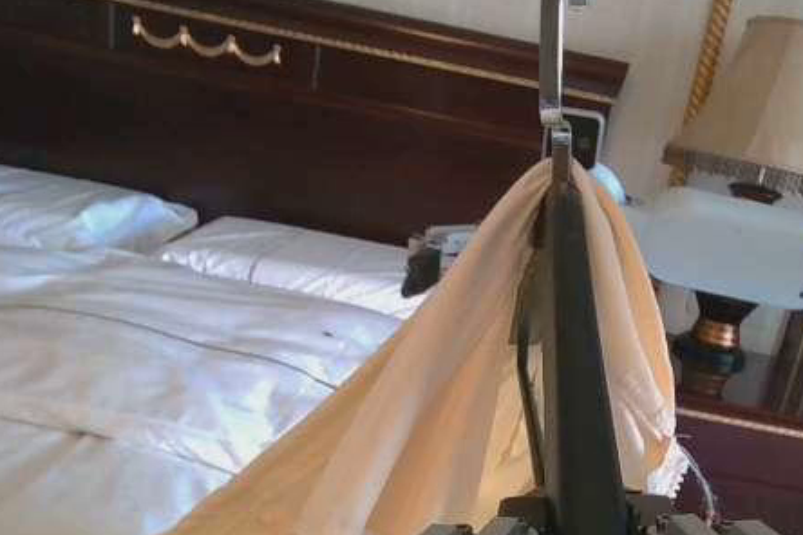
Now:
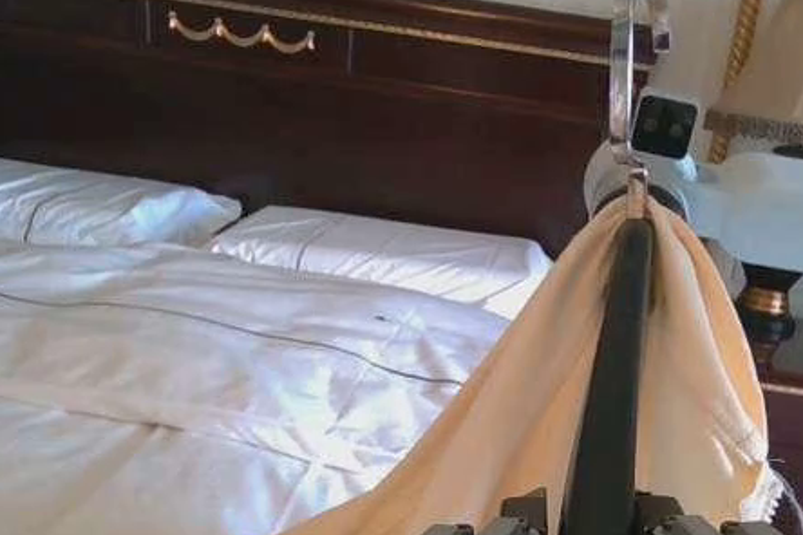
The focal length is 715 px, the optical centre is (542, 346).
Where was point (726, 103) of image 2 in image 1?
[684, 139]
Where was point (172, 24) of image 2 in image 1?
[136, 30]
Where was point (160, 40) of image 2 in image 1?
[123, 45]
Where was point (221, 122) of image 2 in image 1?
[182, 130]
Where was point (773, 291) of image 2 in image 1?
[724, 324]
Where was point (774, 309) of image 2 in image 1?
[726, 342]
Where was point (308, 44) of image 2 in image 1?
[274, 57]
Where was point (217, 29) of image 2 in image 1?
[182, 38]
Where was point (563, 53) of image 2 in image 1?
[528, 81]
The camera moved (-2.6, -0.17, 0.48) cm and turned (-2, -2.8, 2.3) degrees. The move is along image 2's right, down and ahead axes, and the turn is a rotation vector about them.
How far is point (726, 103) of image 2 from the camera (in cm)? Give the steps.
Same point in image 1: (684, 139)
Lens distortion: small
Without the rotation = (684, 139) rotated by (2, 2.8, -2.3) degrees = (713, 103)
Shift in x = 713 - 726 = -13 px
Pixels from centre = 713 - 542 = 171 px
Depth = (focal length * move right - pixels from centre * move ahead) / shift = (715 * (-2.6) - 171 * 0.48) / (-13) = (-1859 - 82.08) / (-13) = -1941.08 / (-13) = 149.3 cm
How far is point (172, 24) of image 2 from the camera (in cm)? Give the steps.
Same point in image 1: (136, 30)
Lens distortion: small
Without the rotation = (136, 30) rotated by (2, 2.8, -2.3) degrees = (163, 24)
Shift in x = 163 - 172 = -9 px, too small to triangulate
Depth by eye: about 165.5 cm
